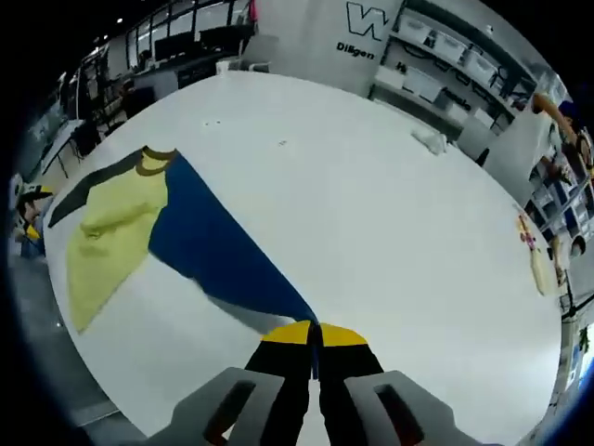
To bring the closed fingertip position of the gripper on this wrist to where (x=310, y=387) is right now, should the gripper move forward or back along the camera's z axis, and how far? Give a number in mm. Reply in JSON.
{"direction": "forward", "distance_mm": 43}

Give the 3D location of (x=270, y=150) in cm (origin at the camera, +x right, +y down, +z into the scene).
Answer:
(-7.8, -16.8, 37.5)

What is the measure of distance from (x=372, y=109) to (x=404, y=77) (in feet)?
4.136

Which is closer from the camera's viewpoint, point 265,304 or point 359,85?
point 265,304

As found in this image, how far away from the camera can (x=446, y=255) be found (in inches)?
12.18

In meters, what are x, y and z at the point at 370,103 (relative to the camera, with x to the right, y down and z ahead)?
(0.268, -0.553, 0.679)

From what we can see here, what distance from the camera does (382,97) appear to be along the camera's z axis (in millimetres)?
1644

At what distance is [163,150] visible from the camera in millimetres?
340

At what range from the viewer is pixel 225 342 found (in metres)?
0.190

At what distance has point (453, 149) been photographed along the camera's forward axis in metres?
0.640

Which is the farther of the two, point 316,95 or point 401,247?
point 316,95

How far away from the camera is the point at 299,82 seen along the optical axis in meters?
0.696

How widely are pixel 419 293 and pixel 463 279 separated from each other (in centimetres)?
13.3

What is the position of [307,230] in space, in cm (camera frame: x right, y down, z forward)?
(-0.1, -0.3, 28.9)

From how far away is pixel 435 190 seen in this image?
1.363 ft

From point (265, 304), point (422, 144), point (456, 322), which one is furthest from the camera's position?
point (422, 144)

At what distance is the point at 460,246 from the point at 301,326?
16.01 inches

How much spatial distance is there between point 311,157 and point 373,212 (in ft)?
0.552

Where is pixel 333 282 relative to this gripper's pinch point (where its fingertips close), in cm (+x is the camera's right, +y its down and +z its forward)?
(2.2, 1.1, 12.5)

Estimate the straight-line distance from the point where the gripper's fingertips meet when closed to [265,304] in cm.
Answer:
6.1

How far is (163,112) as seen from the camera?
44.3cm

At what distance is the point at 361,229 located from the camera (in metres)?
0.306

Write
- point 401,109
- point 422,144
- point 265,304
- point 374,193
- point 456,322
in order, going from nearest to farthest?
point 265,304, point 456,322, point 374,193, point 422,144, point 401,109

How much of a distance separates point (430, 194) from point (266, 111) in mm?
487

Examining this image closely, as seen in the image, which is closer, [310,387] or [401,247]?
[310,387]

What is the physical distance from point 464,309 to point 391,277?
17.9 cm

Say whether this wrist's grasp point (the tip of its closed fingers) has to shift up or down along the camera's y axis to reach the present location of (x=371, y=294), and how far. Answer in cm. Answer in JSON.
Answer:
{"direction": "down", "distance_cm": 2.9}
